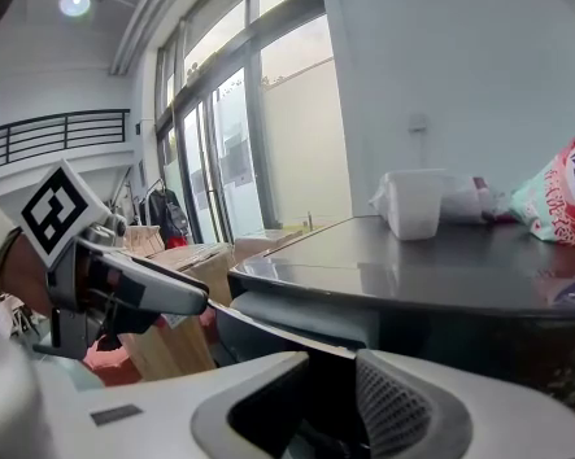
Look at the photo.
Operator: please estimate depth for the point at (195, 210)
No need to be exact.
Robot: 284 centimeters
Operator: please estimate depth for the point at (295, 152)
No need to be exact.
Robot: 159 centimeters
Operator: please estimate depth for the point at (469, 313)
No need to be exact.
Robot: 8 centimeters
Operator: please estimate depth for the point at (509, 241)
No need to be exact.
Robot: 15 centimeters
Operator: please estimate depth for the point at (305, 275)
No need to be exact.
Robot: 19 centimeters
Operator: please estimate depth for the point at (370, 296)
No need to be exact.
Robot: 12 centimeters
